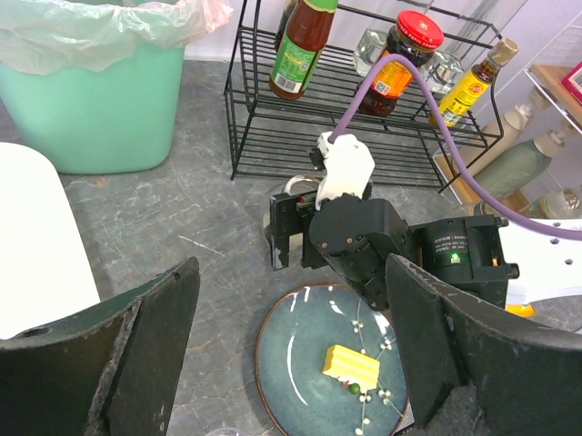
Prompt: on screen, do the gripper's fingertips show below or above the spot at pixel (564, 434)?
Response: above

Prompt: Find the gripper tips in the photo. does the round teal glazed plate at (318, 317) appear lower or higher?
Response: lower

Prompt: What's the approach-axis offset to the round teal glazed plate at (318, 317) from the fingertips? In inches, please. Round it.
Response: 5 inches

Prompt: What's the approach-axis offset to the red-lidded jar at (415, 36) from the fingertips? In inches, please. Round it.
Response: 14 inches

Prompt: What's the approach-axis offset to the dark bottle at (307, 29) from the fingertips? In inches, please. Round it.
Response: 14 inches

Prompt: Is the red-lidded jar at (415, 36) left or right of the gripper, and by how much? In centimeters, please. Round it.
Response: 15 centimeters right

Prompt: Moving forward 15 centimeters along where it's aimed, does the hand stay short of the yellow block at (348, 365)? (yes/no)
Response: no

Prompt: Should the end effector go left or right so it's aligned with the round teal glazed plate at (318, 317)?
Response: right

